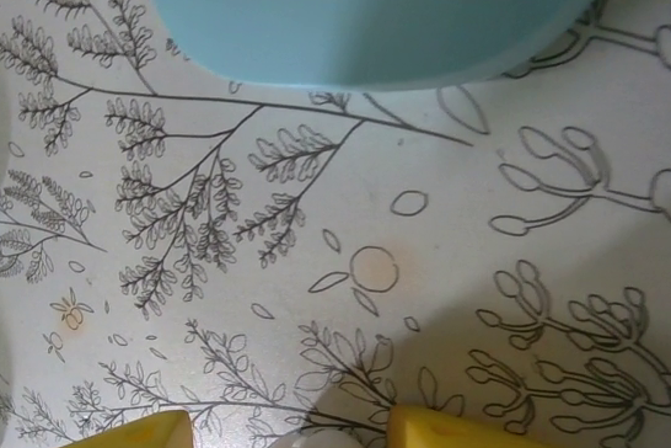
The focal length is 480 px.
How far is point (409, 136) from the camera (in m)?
0.078
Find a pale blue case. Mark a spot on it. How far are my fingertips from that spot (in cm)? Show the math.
Where the fingertips would meet: pixel (291, 432), depth ≈ 9.3 cm
Pale blue case: pixel (380, 16), depth ≈ 5.1 cm
Ahead = object depth - fingertip depth = 5.1 - 9.3 = -4.2 cm
Right of the fingertips ≈ 0.9 cm
Down from the fingertips ≈ -6.0 cm
Straight-line distance = √(ahead² + right² + down²) = √((-4.2)² + 0.9² + (-6.0)²) = 7.4 cm
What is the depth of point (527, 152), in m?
0.070
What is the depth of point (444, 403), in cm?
8.6
